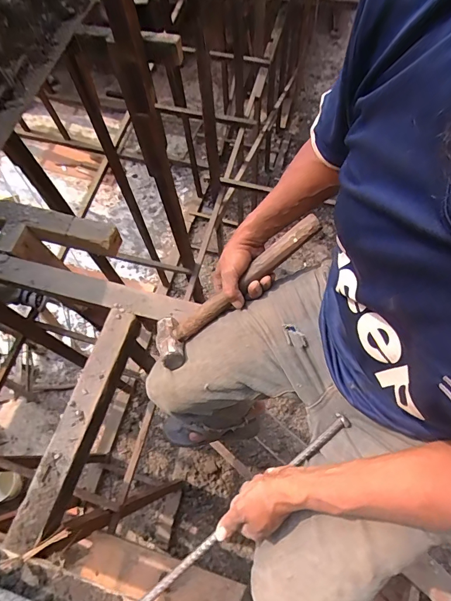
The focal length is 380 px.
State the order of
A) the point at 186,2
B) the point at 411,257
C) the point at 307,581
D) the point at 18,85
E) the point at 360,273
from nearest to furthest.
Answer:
the point at 411,257
the point at 360,273
the point at 307,581
the point at 18,85
the point at 186,2

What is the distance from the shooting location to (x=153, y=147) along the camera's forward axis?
49.67 inches

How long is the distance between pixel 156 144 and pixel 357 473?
116.0 centimetres

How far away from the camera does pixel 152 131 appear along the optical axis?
1174 mm

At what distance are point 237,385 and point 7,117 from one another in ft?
2.641

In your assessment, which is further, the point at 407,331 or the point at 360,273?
the point at 360,273

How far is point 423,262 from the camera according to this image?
250 millimetres

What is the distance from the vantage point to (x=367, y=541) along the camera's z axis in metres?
0.467

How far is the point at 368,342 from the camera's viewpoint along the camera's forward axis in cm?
38.6

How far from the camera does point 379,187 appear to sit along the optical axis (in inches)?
10.66

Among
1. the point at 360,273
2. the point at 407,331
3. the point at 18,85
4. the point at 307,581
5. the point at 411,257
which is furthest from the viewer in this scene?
the point at 18,85

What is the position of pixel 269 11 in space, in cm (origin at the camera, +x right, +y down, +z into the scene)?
(25.0, -163.0, 211.3)

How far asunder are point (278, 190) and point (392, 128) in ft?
0.981

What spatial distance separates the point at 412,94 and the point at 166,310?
0.536 m

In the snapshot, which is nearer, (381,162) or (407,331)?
(381,162)

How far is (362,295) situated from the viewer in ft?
1.162

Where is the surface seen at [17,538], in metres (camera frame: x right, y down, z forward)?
(-0.306, 0.350, 0.559)

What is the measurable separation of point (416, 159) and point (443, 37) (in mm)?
65

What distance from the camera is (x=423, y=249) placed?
0.244 meters

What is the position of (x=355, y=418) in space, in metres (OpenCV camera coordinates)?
(0.184, 0.166, 0.534)

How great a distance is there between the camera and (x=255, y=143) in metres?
2.709

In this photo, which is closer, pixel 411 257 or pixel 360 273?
pixel 411 257

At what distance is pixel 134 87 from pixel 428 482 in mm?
1007
